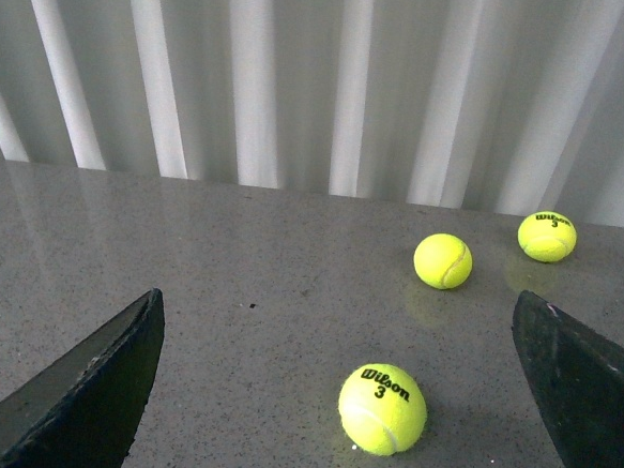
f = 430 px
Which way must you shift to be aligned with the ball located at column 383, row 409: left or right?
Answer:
right
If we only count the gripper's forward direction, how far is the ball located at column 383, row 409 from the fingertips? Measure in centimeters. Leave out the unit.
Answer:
12.8
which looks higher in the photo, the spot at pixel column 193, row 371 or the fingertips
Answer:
the fingertips
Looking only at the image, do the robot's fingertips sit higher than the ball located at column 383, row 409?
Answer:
yes
